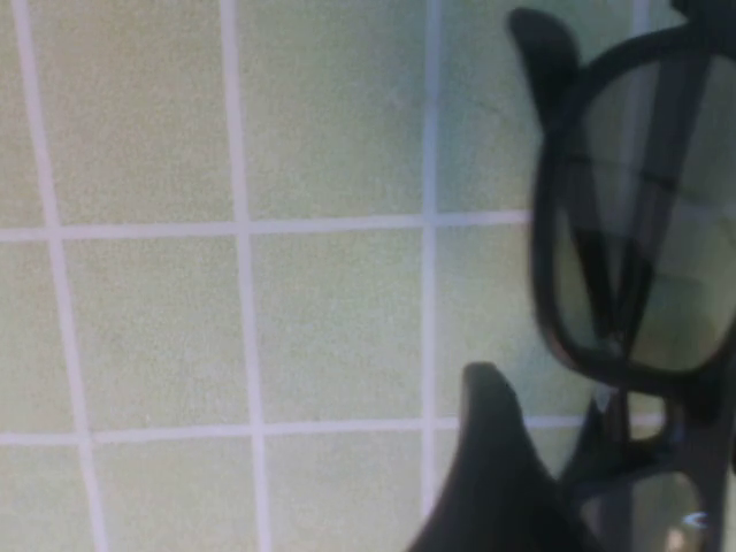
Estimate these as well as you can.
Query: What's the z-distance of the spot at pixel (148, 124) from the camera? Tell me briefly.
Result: It's about 0.153m away.
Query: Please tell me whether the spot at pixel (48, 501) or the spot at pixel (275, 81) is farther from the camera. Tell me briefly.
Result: The spot at pixel (48, 501) is the farther one.
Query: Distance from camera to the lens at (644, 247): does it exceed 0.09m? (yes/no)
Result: Yes
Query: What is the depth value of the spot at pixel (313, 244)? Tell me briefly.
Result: Close to 0.162m.
